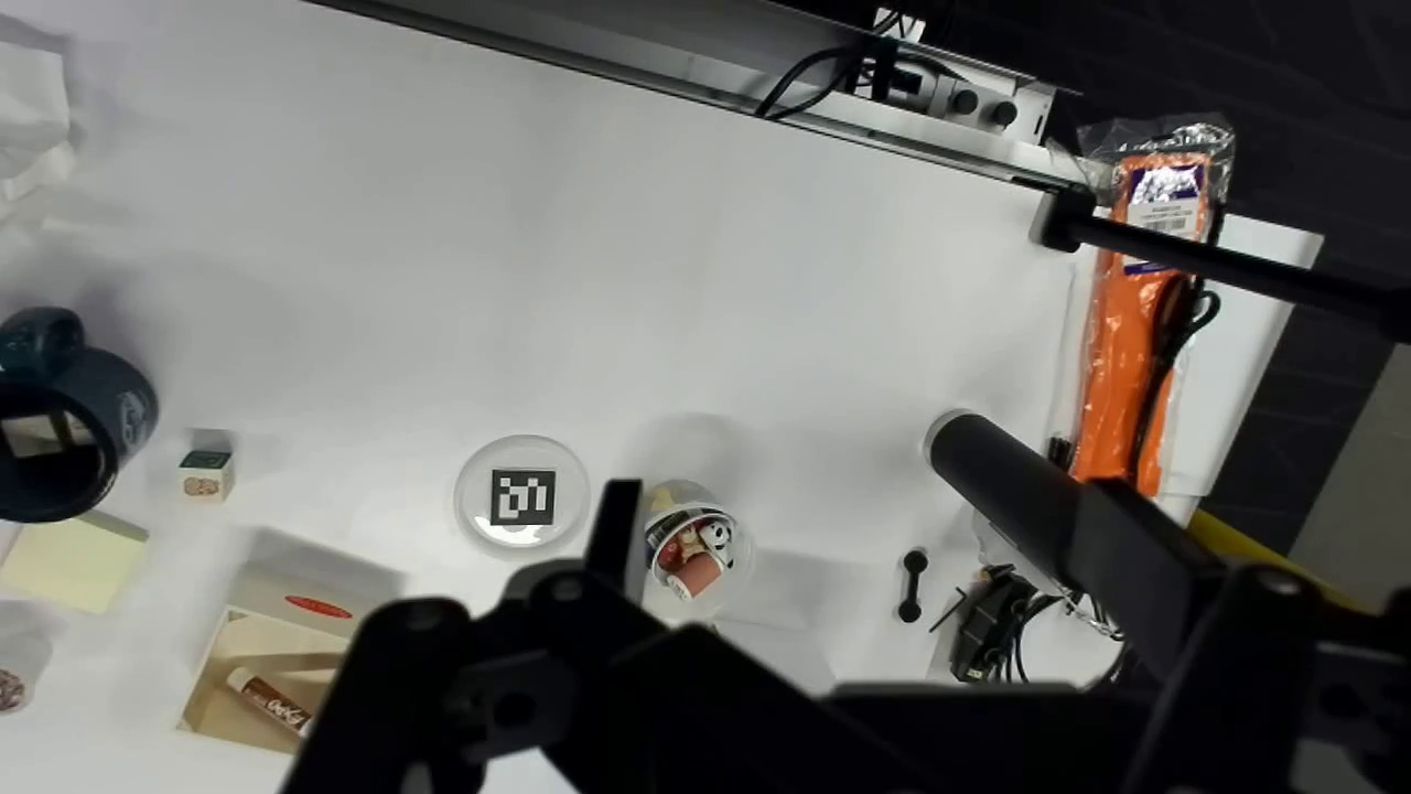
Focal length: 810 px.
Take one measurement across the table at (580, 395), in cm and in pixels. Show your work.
True span ≈ 81.3 cm
Edge pixels: (160, 395), (1069, 395)
Apparent span = 1069 − 160 = 909 px
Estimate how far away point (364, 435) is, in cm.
67.1
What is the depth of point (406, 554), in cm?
71.9
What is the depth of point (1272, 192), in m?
1.913
